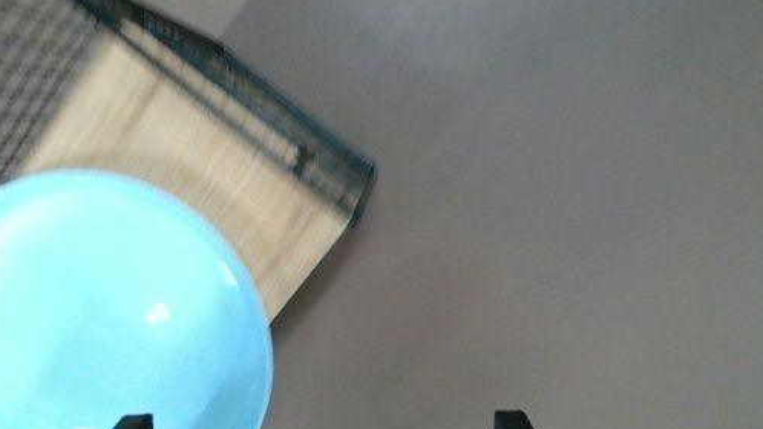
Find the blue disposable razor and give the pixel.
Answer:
no blue disposable razor in view
